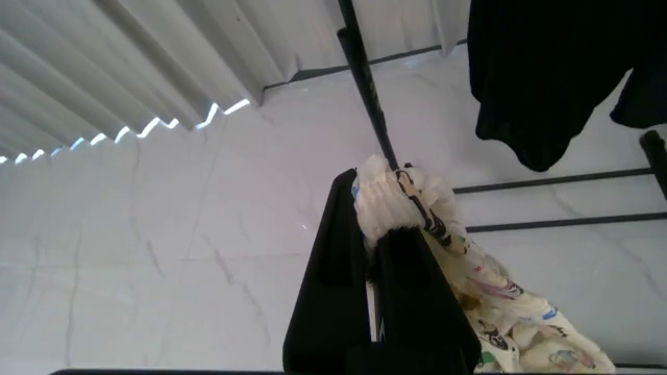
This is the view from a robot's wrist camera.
Judging by depth only, is point (219, 105) nearer to the viewer than point (223, 34)?
No
Please tell me the depth of point (460, 194) as seen from the camera. Roughly is fine.
1.1 m
what is the distance from camera to point (71, 224) minus the distance to point (603, 161)
Roughly is fine.
0.7 m
